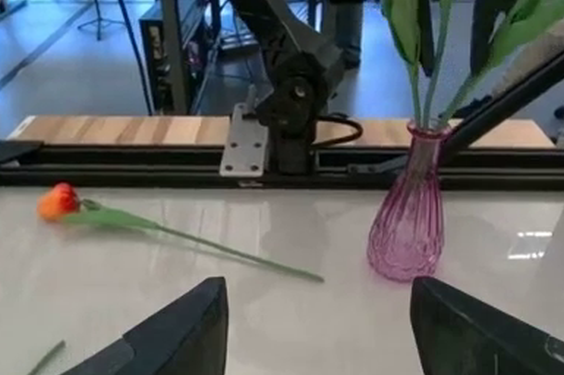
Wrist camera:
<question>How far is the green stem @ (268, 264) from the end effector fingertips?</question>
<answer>approx. 35.1 centimetres</answer>
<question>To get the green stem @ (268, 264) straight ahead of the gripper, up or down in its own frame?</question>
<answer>down</answer>
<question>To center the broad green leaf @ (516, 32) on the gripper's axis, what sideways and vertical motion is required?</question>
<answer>right by 14.1 centimetres / up by 6.4 centimetres</answer>
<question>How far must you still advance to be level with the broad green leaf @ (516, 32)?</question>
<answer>approx. 22.3 centimetres</answer>
